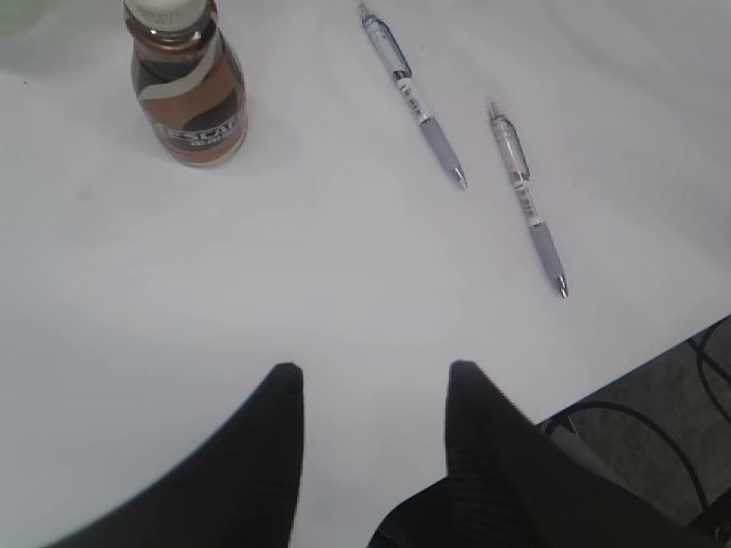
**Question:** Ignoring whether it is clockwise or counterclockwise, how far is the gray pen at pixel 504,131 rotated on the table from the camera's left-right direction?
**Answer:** about 70 deg

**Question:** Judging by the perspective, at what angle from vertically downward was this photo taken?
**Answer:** about 12 deg

